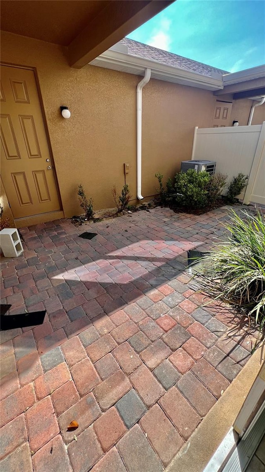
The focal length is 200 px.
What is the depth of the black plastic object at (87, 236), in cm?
378.2
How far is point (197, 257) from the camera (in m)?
3.047
